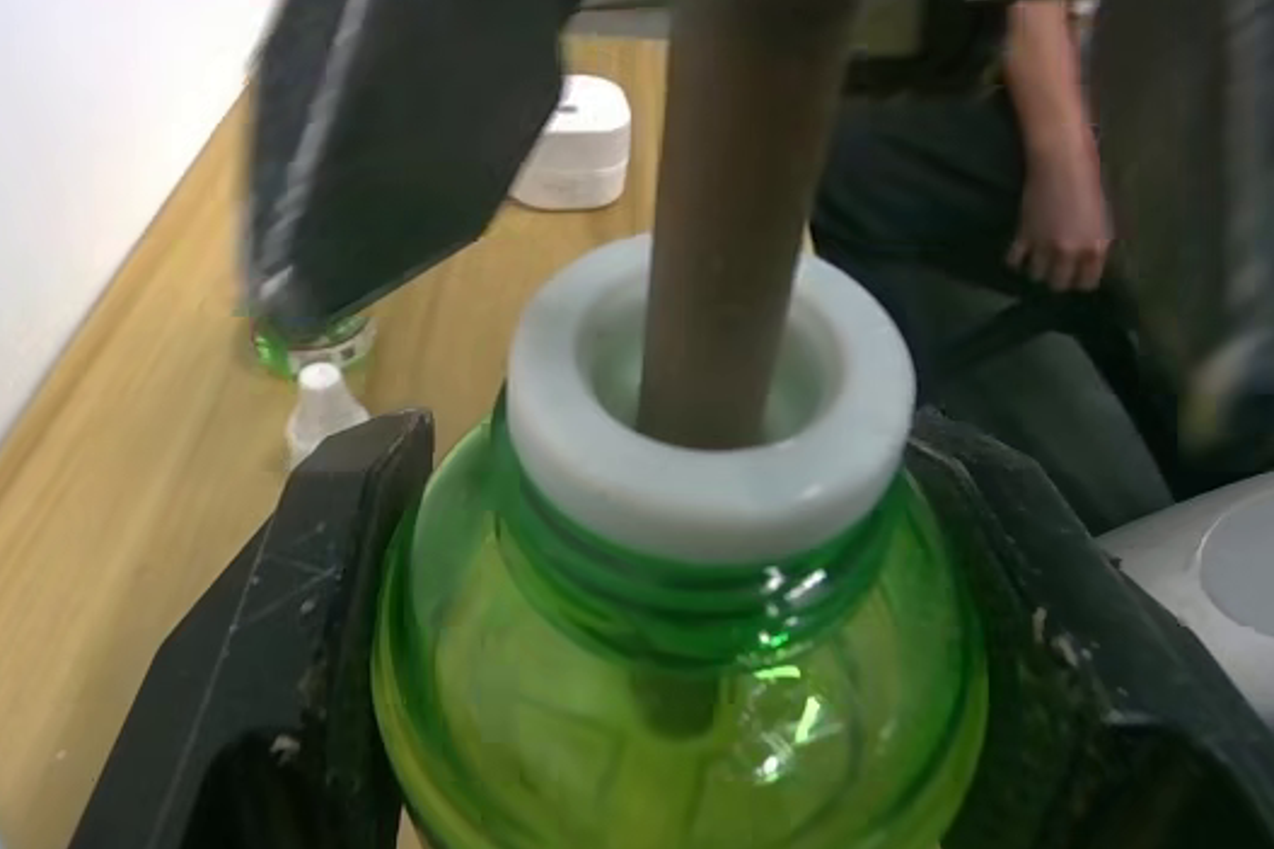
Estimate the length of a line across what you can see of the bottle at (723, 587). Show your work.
Actual span ≈ 4.2 cm
Opposite edges: (383, 587), (963, 587)
Span in pixels = 963 − 383 = 580 px
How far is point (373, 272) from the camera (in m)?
0.064
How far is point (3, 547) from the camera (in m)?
0.283
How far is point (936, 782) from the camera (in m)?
0.064
